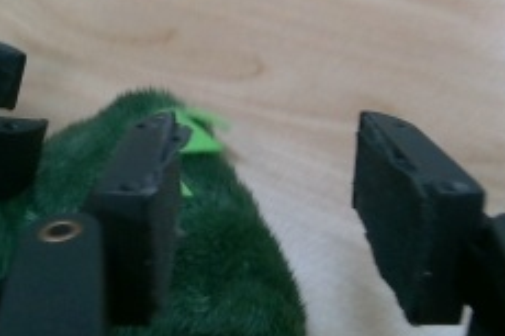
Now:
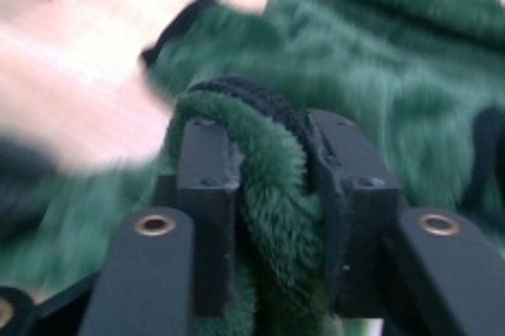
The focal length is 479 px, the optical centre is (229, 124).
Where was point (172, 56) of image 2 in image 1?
out of view
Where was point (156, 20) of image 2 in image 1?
out of view
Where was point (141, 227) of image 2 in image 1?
on the gripper
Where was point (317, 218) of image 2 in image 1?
on the gripper
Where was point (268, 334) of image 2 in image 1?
moved
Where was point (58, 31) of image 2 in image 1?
out of view
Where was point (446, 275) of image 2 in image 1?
on the gripper
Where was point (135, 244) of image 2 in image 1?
on the gripper
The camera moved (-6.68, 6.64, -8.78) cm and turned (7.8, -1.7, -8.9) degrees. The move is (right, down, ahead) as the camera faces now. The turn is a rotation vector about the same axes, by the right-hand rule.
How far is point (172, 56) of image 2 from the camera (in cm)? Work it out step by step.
In image 1: out of view, so can't triangulate
Estimated depth ≈ 24.5 cm
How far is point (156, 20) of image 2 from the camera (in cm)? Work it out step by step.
In image 1: out of view, so can't triangulate
Estimated depth ≈ 28.6 cm
